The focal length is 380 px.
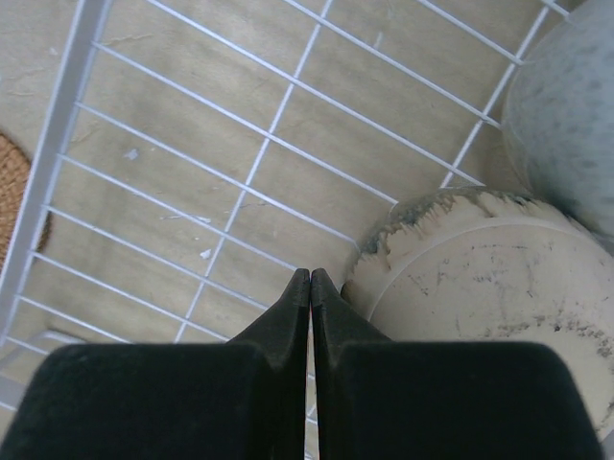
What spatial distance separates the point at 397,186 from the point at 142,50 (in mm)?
159

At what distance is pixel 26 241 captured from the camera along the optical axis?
0.176 meters

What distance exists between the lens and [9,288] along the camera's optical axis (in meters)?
0.180

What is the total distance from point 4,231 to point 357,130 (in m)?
0.213

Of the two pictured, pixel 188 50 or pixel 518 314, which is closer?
pixel 518 314

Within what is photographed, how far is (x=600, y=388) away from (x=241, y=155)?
187mm

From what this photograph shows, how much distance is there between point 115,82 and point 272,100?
0.282 ft

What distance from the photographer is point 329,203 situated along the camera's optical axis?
22.3 cm

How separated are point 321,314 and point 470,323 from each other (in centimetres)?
4.7

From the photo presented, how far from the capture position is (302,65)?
200 millimetres

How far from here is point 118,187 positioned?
0.218m

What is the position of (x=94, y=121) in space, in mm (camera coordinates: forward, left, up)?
(208, 122, 64)

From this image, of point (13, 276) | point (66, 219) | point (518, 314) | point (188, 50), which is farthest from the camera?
point (66, 219)

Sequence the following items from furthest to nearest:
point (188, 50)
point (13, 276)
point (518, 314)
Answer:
point (188, 50)
point (13, 276)
point (518, 314)

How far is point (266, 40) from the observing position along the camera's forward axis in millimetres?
198

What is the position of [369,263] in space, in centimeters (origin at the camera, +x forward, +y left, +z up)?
(12.2, -1.8, -0.9)

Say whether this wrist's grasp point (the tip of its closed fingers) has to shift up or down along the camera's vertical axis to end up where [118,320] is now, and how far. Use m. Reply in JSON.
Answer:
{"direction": "down", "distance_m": 0.040}

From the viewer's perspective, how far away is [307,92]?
0.676ft

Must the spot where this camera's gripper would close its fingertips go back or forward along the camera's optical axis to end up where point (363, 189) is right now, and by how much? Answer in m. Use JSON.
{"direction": "forward", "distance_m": 0.071}

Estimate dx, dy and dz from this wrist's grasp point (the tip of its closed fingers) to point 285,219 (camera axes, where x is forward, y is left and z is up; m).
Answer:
(0.075, 0.016, 0.025)

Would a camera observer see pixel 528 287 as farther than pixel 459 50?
No

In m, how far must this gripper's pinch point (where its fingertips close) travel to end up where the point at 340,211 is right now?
0.082

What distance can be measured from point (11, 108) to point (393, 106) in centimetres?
21.1

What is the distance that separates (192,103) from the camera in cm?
20.7

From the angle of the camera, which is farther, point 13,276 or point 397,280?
point 13,276

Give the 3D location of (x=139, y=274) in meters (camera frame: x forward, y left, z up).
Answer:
(0.233, 0.108, -0.025)

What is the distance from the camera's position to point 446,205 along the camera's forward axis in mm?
120
